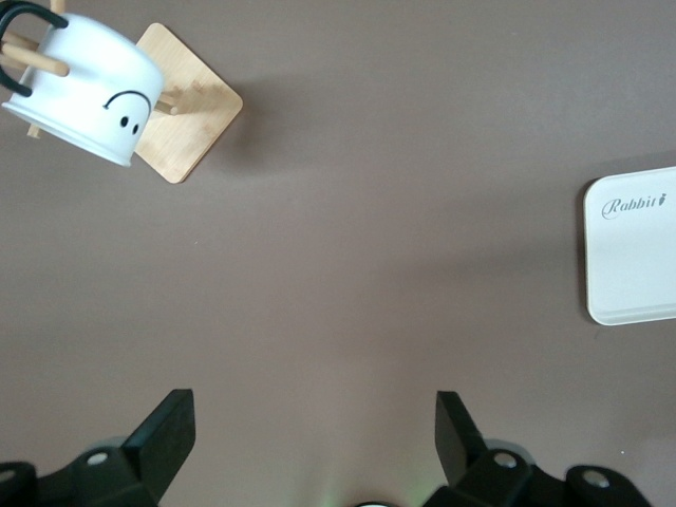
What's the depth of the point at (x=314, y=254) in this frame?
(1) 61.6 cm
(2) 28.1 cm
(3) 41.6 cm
(1)
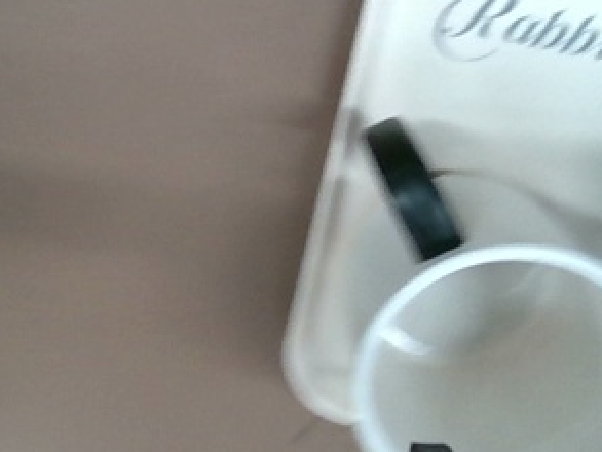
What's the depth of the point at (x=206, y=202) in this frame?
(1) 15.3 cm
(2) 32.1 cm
(2)
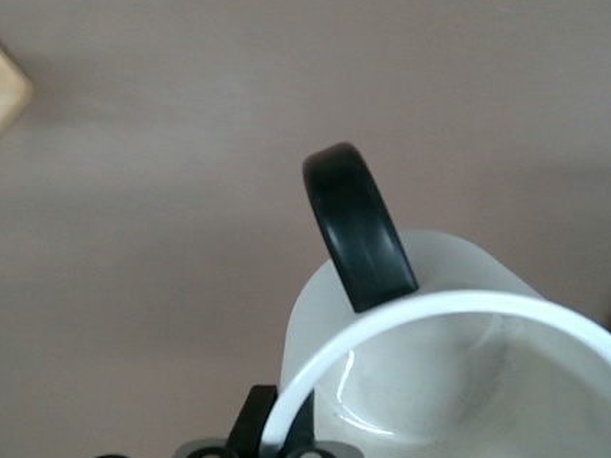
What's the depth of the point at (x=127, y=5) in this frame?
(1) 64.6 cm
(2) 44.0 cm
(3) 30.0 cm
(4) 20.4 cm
(2)
